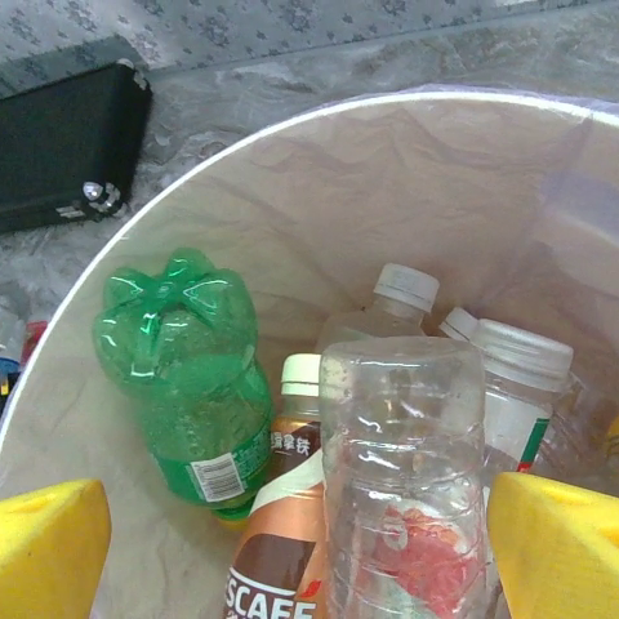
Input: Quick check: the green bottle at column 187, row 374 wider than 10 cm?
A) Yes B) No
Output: B) No
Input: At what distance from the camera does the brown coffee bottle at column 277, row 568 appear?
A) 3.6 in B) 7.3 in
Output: B) 7.3 in
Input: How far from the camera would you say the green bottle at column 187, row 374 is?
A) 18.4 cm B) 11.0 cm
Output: A) 18.4 cm
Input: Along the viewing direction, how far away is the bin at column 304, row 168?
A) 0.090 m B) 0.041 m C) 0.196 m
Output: C) 0.196 m
